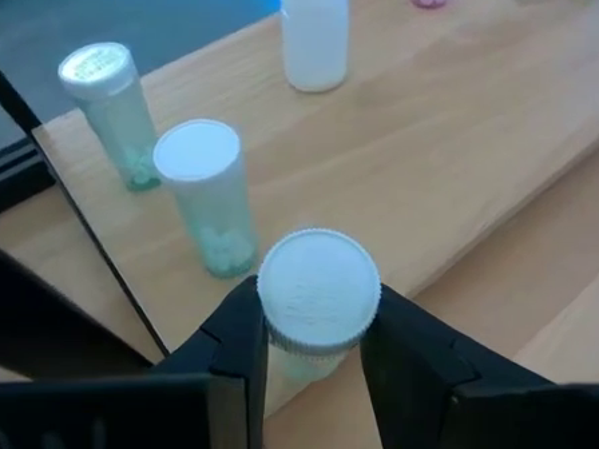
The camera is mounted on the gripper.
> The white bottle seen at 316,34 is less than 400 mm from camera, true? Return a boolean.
true
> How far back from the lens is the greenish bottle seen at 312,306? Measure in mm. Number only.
91
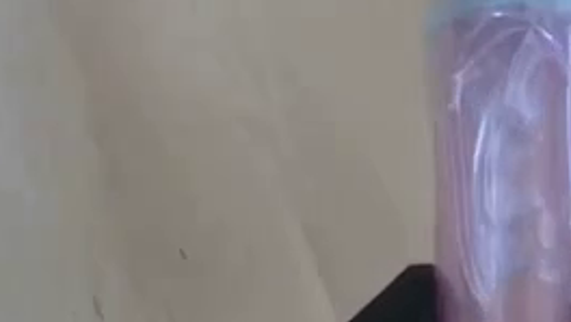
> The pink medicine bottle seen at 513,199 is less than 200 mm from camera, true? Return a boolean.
true
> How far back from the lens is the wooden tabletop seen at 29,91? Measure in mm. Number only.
213
